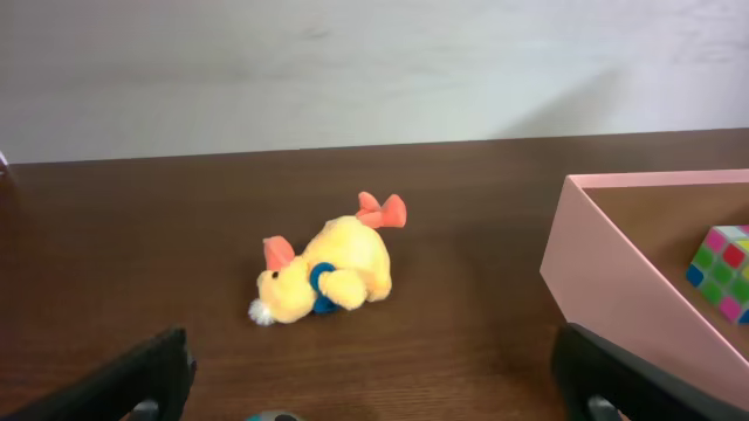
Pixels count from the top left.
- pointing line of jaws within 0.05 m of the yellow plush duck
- nope
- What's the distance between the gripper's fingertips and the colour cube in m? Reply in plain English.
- The distance from the fingertips to the colour cube is 0.357 m.
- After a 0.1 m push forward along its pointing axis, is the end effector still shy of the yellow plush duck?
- yep
